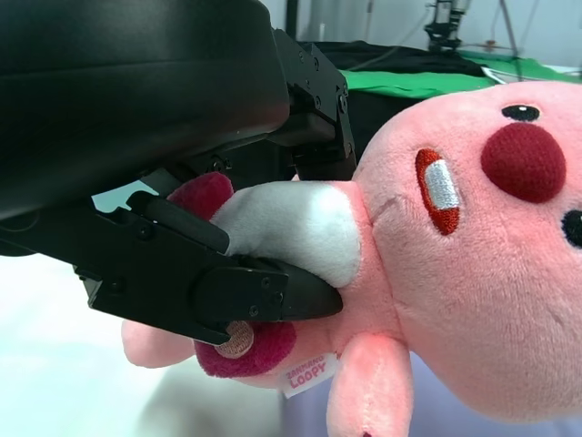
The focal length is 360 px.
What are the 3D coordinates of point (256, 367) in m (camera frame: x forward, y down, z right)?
(0.116, 0.048, -0.013)

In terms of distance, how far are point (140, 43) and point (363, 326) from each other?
0.345ft

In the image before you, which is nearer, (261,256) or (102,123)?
(102,123)

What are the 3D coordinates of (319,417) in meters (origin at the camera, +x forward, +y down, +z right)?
(0.231, 0.128, 0.015)

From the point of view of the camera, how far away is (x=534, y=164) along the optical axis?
9.2 cm

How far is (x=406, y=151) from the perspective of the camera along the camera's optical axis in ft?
0.360

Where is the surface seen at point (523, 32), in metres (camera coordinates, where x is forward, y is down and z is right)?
(1.796, -0.938, 1.144)

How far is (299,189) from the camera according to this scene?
12.0 cm

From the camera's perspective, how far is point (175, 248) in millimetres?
89

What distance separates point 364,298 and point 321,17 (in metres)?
2.499

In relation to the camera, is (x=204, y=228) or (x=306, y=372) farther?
(x=306, y=372)

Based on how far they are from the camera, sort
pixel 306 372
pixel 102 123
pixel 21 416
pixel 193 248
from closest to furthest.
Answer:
pixel 102 123
pixel 193 248
pixel 306 372
pixel 21 416

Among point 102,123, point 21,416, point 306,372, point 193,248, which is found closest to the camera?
point 102,123

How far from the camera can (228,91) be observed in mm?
72

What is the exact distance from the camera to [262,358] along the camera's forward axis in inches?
4.72

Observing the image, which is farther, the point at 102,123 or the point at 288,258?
the point at 288,258

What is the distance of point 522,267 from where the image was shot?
0.093 m

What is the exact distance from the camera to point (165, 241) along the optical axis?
88 mm

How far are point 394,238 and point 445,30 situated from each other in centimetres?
130.2

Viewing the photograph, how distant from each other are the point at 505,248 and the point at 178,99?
0.287ft

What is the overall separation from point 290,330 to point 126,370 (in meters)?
0.184

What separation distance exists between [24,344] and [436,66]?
1106 millimetres

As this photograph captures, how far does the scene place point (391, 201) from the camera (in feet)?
0.356
